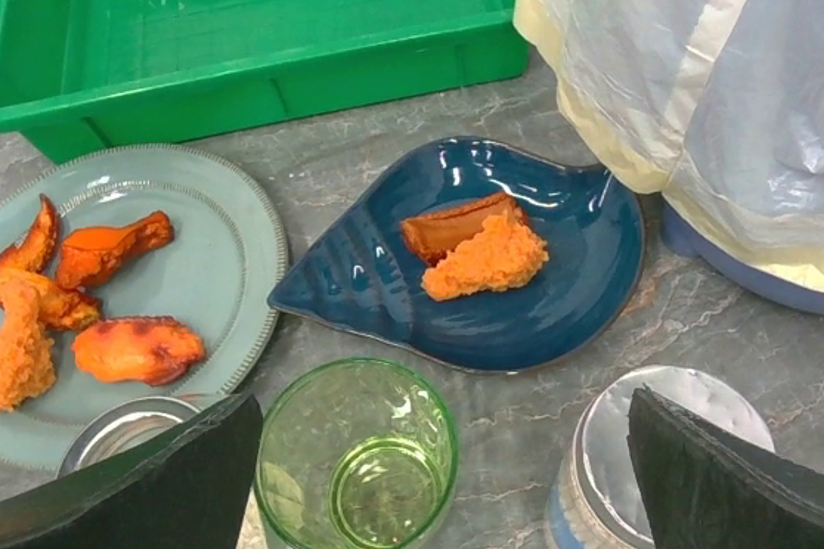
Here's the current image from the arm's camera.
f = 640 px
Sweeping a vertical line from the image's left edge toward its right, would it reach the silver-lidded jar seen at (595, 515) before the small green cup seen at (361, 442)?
No.
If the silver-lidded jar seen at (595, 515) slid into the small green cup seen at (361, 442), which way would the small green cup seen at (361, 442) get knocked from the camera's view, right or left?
Left.
